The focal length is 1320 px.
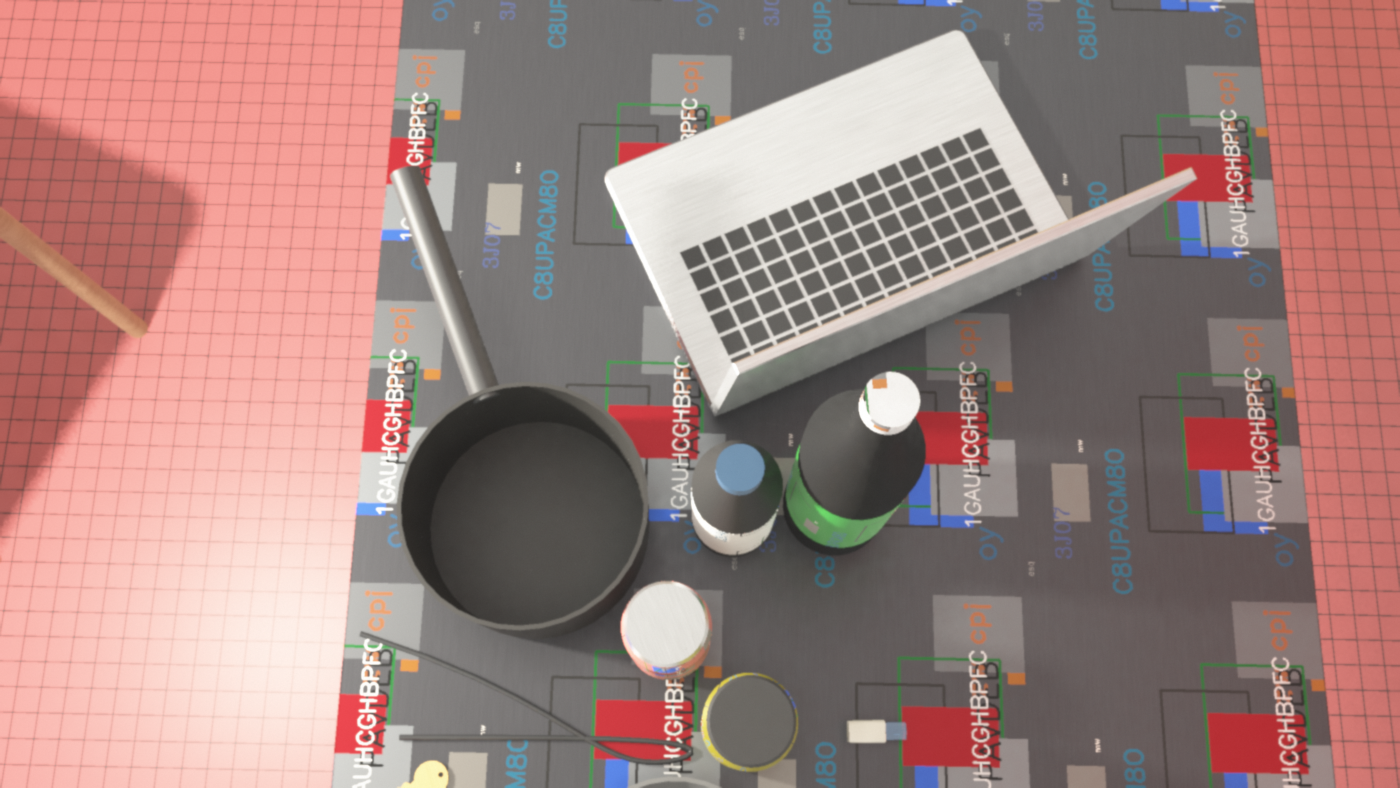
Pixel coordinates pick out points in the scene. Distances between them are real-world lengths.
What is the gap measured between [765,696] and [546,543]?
0.767 ft

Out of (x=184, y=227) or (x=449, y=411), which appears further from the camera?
(x=184, y=227)

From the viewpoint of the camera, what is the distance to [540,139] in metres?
1.066

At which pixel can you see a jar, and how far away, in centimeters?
(667,630), 85.7 centimeters

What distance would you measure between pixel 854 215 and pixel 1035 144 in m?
0.165

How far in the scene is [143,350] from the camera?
1.932 m

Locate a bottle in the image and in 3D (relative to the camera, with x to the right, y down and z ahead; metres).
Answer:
(735, 497), at (0.022, 0.065, 0.833)

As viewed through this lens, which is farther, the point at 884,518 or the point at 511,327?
the point at 511,327

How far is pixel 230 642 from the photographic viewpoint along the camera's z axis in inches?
71.68

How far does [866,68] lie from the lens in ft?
3.513

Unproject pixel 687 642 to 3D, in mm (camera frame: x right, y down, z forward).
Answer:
(-8, 161, 855)

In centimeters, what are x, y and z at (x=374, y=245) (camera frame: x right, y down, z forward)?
(-48.8, -22.3, 197.8)

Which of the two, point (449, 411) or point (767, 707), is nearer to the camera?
point (767, 707)

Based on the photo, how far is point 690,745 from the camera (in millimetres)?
940

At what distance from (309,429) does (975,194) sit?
1181mm

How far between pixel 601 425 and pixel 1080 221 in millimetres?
356

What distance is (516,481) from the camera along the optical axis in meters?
0.987

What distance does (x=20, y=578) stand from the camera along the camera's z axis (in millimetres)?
1843

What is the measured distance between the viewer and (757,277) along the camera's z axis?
40.20 inches
